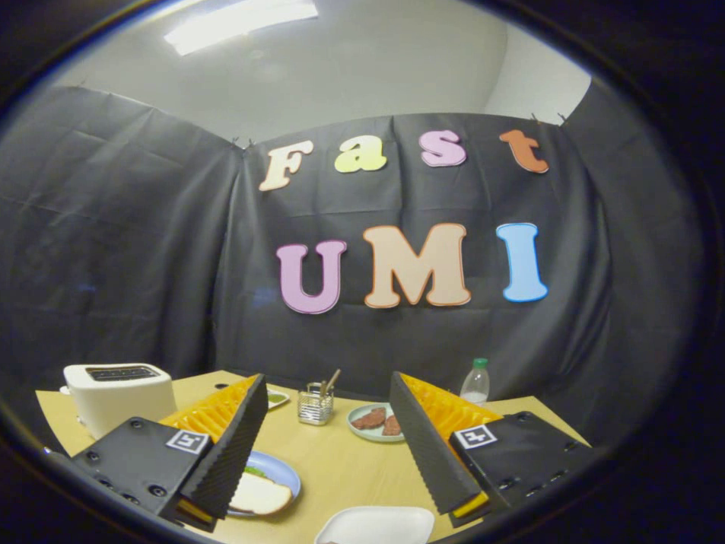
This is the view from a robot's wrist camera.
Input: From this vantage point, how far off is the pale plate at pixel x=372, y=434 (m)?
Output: 0.445 metres.
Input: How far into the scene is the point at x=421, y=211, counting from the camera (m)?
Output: 0.876 metres.
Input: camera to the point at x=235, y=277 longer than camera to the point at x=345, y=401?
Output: Yes.
